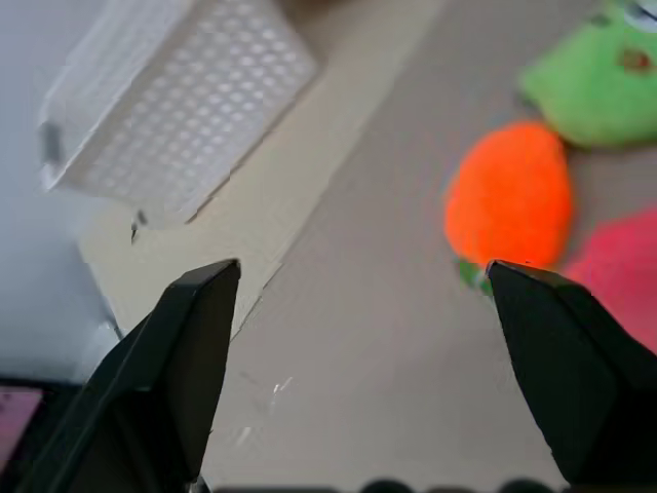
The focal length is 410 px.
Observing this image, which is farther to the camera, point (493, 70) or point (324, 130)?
point (324, 130)

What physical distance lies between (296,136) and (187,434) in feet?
1.136

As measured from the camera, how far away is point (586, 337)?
6.6cm

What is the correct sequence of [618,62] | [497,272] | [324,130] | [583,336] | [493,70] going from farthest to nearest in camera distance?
[324,130]
[493,70]
[618,62]
[497,272]
[583,336]

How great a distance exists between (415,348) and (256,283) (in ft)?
0.532

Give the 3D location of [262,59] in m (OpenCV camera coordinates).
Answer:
(-0.059, -0.169, 0.362)

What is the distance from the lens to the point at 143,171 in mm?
386

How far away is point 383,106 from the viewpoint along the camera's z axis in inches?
13.04

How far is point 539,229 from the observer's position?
19.9 cm

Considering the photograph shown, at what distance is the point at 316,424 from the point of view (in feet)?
0.921

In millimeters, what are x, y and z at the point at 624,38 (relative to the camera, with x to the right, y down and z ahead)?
(136, -96, 184)

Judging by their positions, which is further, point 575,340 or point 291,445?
point 291,445

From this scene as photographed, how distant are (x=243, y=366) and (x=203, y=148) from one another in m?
0.213

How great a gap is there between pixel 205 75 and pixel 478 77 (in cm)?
22.5

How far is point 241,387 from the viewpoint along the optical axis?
0.334 m

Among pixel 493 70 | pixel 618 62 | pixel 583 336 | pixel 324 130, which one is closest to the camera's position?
pixel 583 336

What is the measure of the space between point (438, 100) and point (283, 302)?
0.198 meters

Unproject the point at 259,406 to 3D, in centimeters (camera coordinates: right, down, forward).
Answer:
(-5.4, 12.4, 31.7)

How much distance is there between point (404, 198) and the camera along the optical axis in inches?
11.47

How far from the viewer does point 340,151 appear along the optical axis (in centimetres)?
34.5

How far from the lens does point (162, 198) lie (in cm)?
41.8

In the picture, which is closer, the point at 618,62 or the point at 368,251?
the point at 618,62

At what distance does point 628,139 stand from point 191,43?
31.1cm
